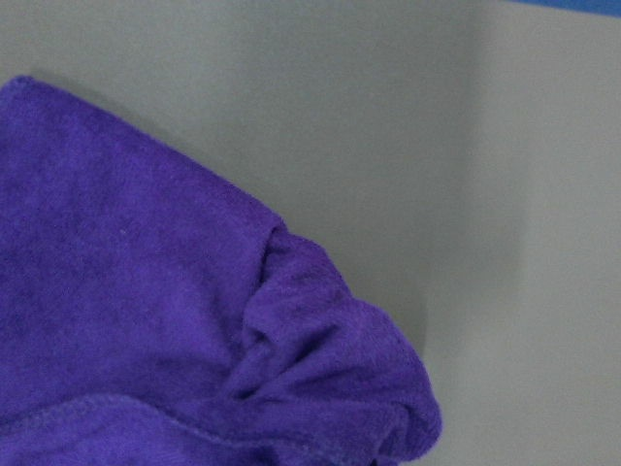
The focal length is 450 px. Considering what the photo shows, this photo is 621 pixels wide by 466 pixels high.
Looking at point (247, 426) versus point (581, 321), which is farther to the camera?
point (581, 321)

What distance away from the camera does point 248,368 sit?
15.7 cm

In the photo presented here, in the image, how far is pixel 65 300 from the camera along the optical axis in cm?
15.5

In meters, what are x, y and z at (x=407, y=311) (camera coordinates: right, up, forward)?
(0.038, -0.032, 0.181)

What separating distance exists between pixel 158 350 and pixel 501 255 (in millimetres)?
138

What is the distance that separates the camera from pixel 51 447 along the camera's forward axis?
0.16 metres

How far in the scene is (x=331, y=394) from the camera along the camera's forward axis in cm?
15.3

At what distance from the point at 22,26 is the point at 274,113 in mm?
88

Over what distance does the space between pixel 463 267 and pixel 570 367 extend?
6.9cm

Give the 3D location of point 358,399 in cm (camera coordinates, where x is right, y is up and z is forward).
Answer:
(1.6, -5.7, 15.3)

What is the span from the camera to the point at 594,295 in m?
0.19

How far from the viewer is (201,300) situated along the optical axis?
156 mm

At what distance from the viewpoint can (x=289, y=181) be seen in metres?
0.17

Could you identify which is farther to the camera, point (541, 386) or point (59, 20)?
point (541, 386)

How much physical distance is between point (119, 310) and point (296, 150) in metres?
0.09

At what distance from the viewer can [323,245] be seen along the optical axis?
173mm

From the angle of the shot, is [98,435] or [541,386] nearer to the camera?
[98,435]

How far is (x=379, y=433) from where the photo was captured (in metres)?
0.15

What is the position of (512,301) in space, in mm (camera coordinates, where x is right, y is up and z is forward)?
(84, -29, 187)

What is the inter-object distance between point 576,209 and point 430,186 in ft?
0.21
